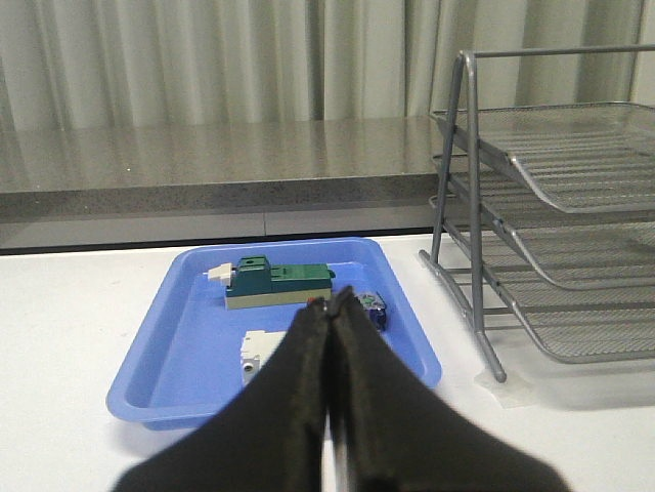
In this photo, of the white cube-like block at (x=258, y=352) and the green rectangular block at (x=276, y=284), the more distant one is the green rectangular block.
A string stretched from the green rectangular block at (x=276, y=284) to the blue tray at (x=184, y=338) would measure 11.2 centimeters.
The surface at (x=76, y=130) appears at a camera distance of 122.4 centimeters.
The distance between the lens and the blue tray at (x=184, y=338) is 50.9 centimeters.
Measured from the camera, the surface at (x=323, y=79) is 126.1 centimeters away.
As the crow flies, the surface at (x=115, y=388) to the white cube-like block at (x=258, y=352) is 11.2 centimeters.
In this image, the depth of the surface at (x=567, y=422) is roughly 38.6 centimeters.
